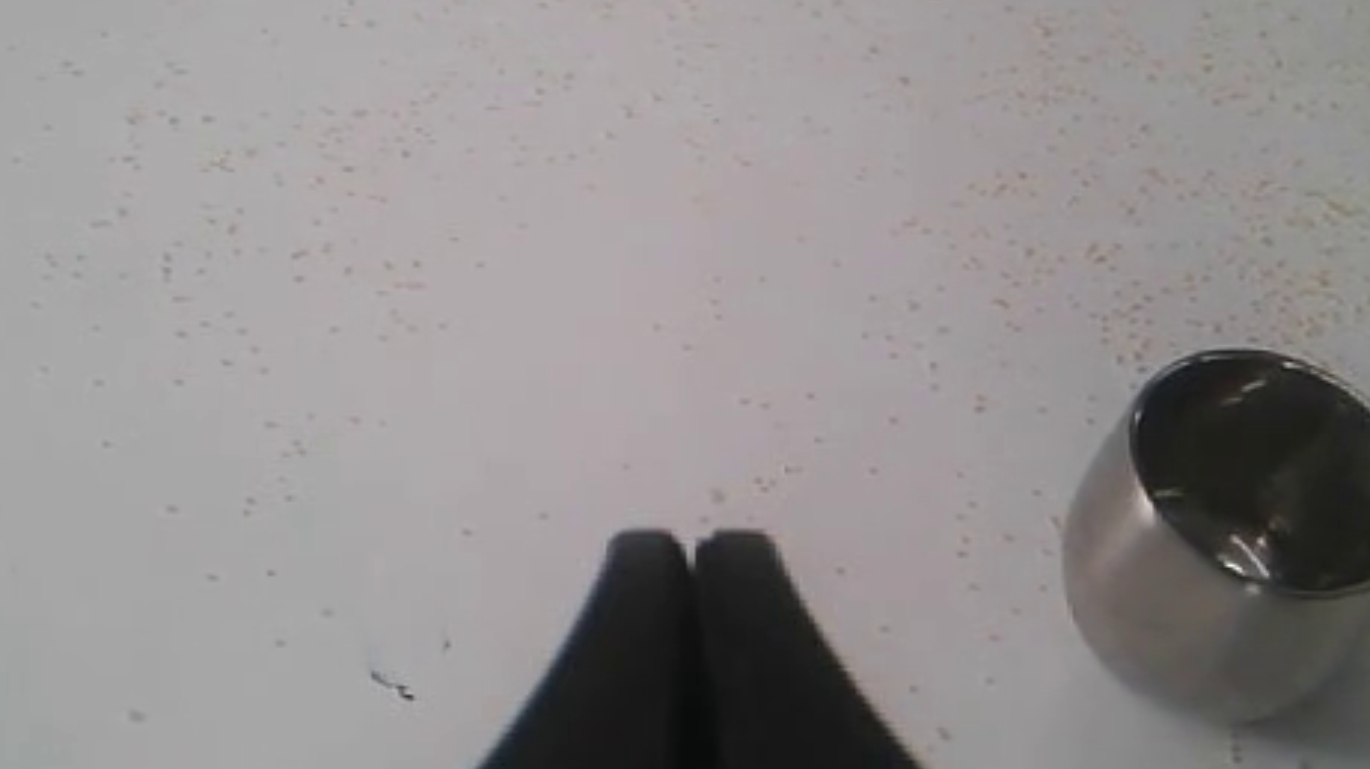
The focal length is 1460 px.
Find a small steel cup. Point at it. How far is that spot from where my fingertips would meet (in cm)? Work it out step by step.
Where the fingertips would meet: pixel (687, 638), depth ≈ 12.0 cm
Small steel cup: pixel (1243, 524), depth ≈ 39.2 cm
Ahead = object depth - fingertip depth = 39.2 - 12.0 = 27.2 cm
Right of the fingertips ≈ 15.2 cm
Down from the fingertips ≈ 4.1 cm
Distance = √(ahead² + right² + down²) = √(27.2² + 15.2² + 4.1²) = 31.4 cm
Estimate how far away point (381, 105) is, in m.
0.515
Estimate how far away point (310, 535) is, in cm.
40.1
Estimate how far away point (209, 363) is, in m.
0.439
